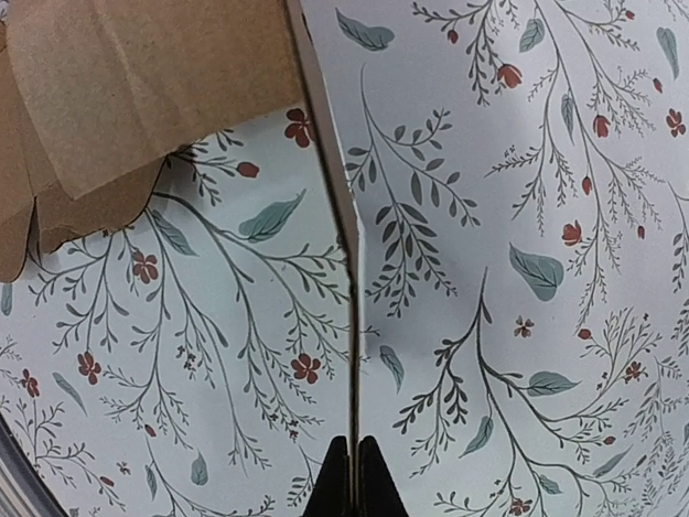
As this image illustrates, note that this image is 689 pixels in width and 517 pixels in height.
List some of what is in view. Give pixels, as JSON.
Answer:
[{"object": "paper box", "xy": [161, 85]}]

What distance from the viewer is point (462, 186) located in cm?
15.1

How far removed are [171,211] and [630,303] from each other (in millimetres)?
232

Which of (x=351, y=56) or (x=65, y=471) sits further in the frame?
(x=65, y=471)

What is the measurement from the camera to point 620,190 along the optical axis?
149mm

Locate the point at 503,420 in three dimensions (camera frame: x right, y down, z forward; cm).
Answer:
(8.1, 8.3, 16.8)

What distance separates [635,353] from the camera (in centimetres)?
16.3

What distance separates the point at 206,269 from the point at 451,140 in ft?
0.39

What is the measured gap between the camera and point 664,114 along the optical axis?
0.14 meters

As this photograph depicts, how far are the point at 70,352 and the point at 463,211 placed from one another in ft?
0.71

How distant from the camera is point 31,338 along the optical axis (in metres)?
0.17

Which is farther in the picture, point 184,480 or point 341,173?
point 184,480

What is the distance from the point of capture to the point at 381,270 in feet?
0.52

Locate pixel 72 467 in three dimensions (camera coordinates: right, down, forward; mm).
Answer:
(-186, 142, 182)

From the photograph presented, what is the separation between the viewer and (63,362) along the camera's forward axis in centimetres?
16.8

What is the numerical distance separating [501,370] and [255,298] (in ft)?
0.39

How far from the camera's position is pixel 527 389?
16.6 cm

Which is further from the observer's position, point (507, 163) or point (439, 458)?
point (439, 458)
